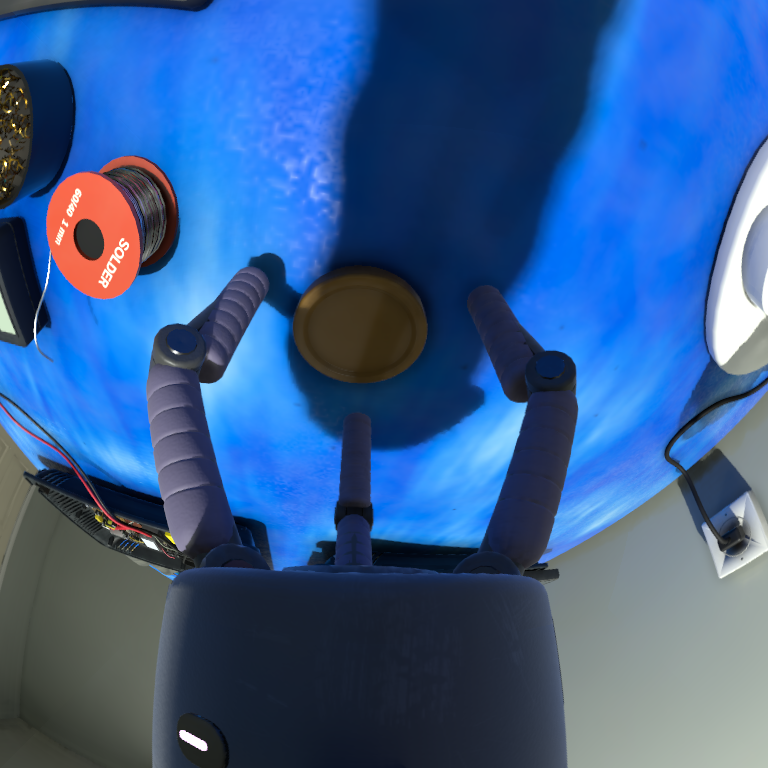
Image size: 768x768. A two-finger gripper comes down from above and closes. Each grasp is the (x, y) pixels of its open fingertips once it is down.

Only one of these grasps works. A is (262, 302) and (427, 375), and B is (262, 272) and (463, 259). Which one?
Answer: A

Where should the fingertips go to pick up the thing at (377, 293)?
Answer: [[273, 321], [447, 333]]

